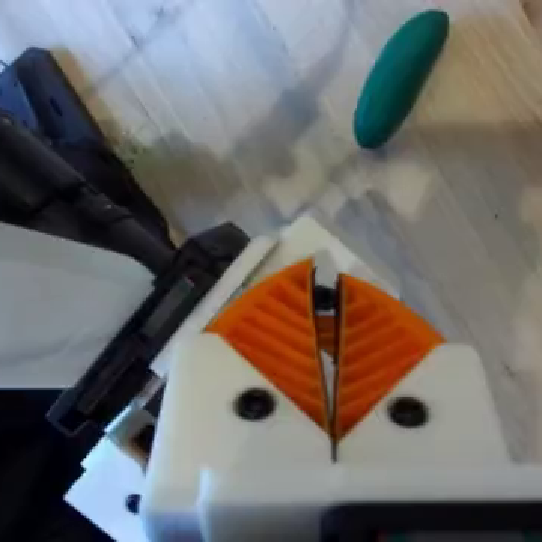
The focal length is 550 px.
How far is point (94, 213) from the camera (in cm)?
22.7
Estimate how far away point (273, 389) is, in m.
0.14
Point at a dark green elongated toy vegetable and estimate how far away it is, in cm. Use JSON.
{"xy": [413, 47], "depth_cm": 32.6}
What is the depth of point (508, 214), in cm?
36.6
